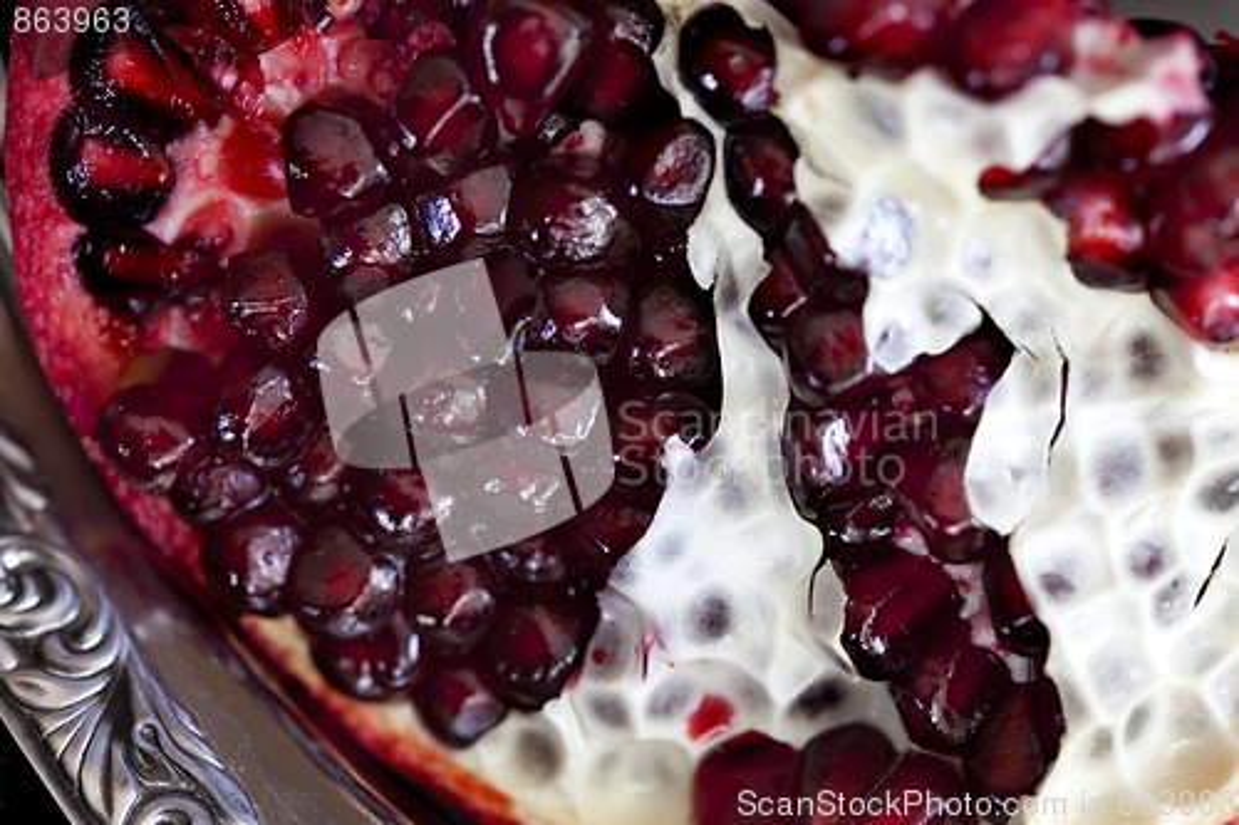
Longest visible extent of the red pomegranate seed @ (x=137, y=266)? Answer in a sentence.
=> It comes to about 1.1 cm.
